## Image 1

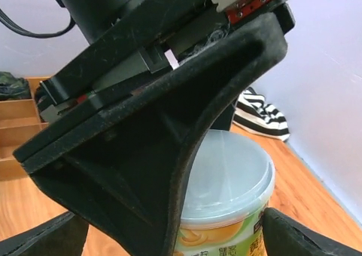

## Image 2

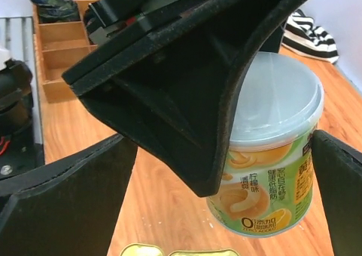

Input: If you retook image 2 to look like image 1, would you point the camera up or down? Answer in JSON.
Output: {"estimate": "up"}
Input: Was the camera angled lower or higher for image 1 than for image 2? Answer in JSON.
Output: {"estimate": "higher"}
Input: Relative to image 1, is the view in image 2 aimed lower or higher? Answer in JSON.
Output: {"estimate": "lower"}
